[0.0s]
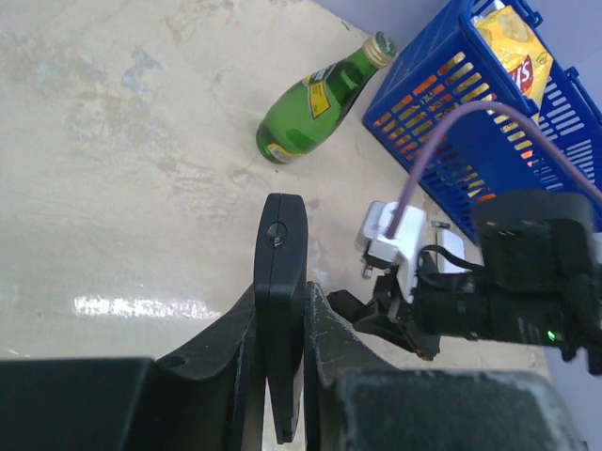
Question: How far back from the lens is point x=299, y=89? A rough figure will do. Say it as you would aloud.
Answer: Thirty-seven centimetres

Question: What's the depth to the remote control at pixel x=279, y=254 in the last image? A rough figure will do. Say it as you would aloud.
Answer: Nine centimetres

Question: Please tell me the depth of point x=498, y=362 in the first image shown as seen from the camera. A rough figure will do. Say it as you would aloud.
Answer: Sixty centimetres

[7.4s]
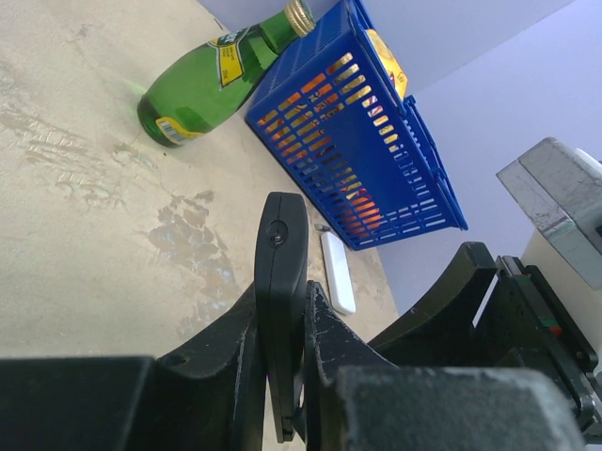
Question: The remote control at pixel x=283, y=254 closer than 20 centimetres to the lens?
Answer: Yes

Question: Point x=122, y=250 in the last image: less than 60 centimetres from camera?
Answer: Yes

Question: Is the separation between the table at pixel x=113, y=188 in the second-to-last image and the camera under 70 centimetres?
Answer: Yes

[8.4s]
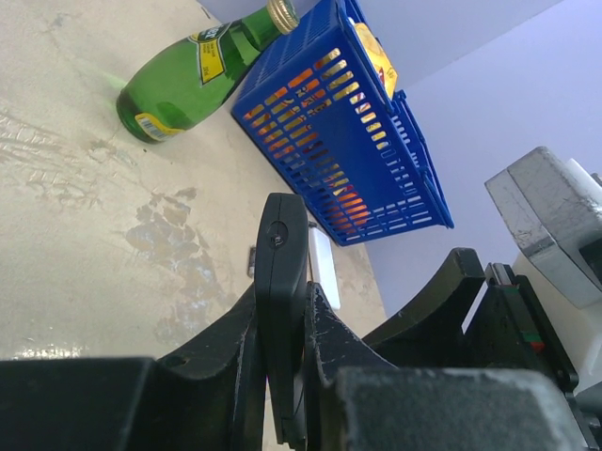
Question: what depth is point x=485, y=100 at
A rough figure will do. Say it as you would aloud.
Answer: Eighty-two centimetres

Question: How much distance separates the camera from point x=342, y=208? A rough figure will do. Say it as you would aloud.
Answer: Sixty-three centimetres

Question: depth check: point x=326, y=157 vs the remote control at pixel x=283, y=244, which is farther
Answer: Point x=326, y=157

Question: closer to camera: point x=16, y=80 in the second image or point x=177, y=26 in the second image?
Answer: Point x=16, y=80 in the second image

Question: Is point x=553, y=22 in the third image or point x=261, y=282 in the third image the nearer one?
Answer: Point x=261, y=282 in the third image

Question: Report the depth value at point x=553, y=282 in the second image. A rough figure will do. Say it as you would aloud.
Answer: Fifteen centimetres

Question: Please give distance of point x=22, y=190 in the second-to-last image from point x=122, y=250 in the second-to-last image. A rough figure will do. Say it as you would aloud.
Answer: Eight centimetres

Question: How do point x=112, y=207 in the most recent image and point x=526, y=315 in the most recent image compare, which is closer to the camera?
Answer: Point x=526, y=315 in the most recent image

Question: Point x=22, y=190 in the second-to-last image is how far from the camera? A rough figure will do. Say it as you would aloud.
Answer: Twenty-four centimetres

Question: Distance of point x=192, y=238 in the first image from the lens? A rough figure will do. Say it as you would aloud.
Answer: Thirty-six centimetres

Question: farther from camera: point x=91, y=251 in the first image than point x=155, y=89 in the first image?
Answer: No

